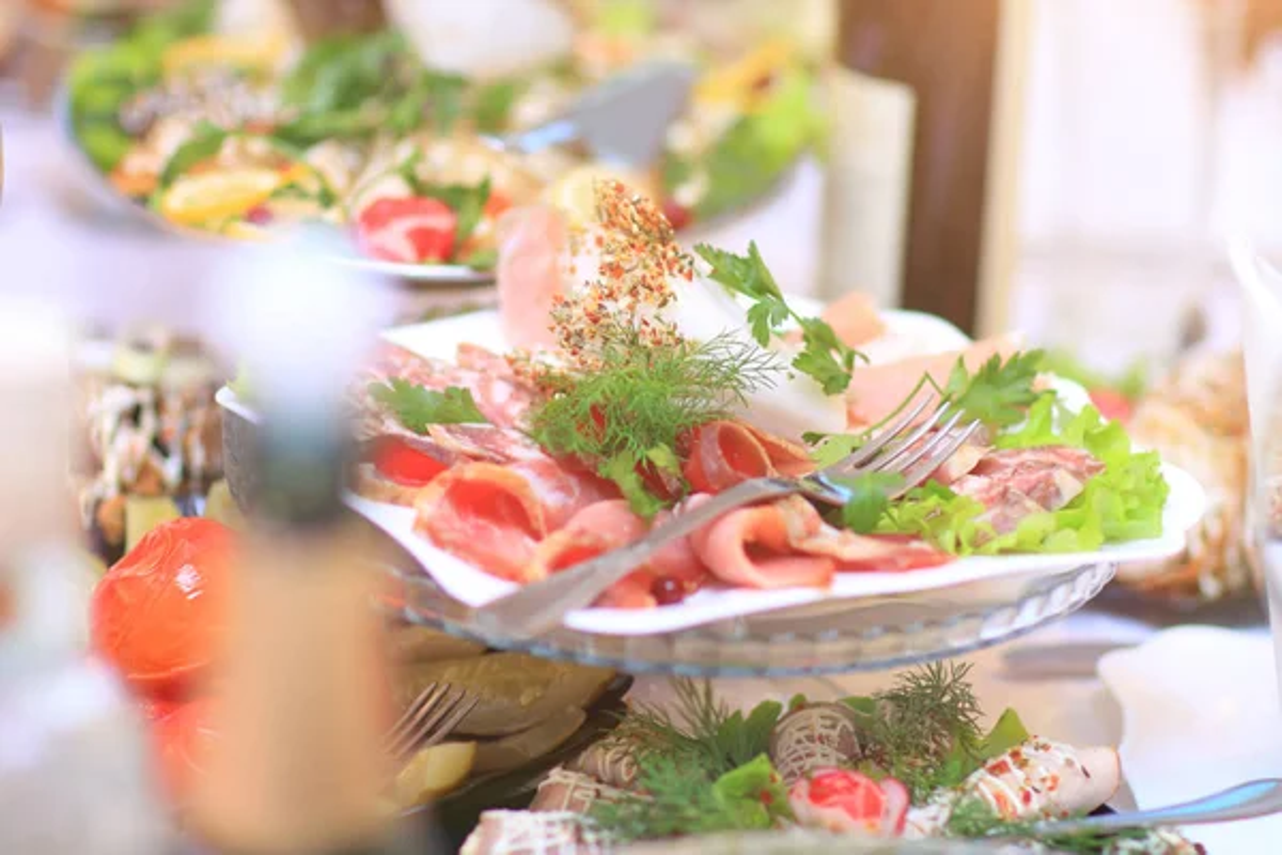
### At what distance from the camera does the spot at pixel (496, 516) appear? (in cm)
73.1 cm

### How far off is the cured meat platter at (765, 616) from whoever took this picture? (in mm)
704 mm

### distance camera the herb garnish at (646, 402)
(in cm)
77.5 cm

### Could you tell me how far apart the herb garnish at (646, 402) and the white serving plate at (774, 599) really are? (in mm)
111 mm

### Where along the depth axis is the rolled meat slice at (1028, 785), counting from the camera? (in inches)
29.2 in

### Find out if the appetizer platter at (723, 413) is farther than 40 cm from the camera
yes

